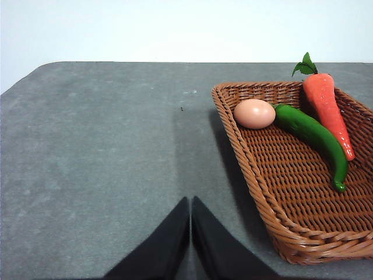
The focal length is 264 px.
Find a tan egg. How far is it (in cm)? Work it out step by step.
Location: (254, 112)
Endpoints: (254, 98), (254, 128)
Apparent size = 128 - 98 = 30 px
Actual size: about 4.5 cm
Depth = focal length * actual size / apparent size = 264 * 4.5 / 30 = 39.6 cm
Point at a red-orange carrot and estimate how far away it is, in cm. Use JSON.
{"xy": [327, 110], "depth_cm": 36.6}
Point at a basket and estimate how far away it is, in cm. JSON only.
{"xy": [291, 192], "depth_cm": 28.6}
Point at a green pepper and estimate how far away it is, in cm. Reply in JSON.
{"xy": [315, 137], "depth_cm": 34.7}
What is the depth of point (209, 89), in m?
0.561
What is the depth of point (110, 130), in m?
0.410
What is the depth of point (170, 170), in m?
0.332
